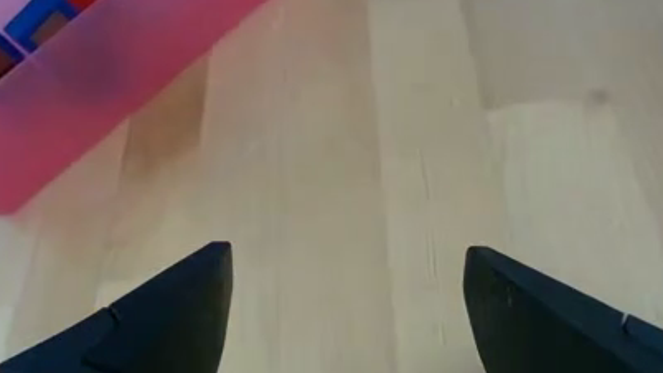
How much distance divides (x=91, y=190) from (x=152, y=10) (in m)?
0.101

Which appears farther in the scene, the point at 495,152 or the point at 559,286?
the point at 495,152

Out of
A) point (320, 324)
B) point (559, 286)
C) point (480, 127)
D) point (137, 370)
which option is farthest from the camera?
point (480, 127)

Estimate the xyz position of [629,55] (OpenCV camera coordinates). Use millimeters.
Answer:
(123, -54, 227)

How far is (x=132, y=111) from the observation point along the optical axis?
0.299 m

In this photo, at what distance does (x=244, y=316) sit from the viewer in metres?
0.220

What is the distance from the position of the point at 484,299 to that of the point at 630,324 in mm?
28

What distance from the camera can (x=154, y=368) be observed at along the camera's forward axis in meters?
0.066

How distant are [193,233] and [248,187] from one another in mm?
33

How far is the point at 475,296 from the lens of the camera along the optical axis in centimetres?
10.3

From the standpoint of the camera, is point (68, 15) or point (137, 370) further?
point (68, 15)

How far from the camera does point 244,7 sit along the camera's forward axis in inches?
11.97

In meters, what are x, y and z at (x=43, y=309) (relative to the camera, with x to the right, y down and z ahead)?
(-0.141, 0.060, 0.252)

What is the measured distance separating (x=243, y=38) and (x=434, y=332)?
7.63 inches

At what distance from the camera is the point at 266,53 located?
0.951ft

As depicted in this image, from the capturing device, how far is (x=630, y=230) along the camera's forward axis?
0.194m

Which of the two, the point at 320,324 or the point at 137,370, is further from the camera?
the point at 320,324

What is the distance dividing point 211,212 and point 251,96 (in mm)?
67

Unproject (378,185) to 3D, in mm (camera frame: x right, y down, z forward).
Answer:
(20, 0, 231)

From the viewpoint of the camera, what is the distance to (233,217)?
0.246m

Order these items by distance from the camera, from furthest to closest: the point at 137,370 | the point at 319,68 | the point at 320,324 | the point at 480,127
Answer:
the point at 319,68
the point at 480,127
the point at 320,324
the point at 137,370

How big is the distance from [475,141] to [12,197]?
0.244m

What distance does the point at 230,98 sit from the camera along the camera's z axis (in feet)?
0.926
